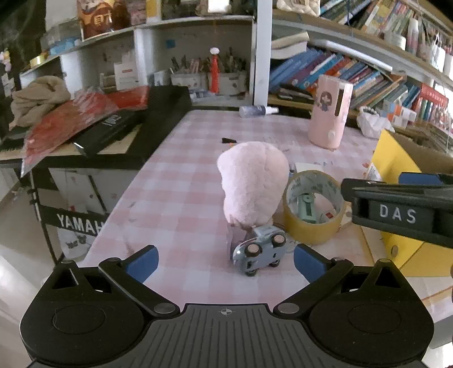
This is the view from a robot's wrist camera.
Would the yellow tape roll get closer to the centre if the camera's view shifted right? yes
To reach the pink cylinder seen at (331, 109) starting at the pink plush toy, which would be the wrong way to move in the image, left or right? left
Does the yellow tape roll appear somewhere other than left of the photo's centre? yes
The pink cylinder seen at (331, 109) would fall on which page of a book spread, right or left, if the image is printed as-is? right
If the pink cylinder seen at (331, 109) were put where the pink plush toy is and the pink plush toy where the pink cylinder seen at (331, 109) is, would the pink plush toy be moving away from the camera? yes
If a background remover erased everything farther away than the nearer of the pink plush toy and the pink cylinder seen at (331, 109), would the pink plush toy be erased? no
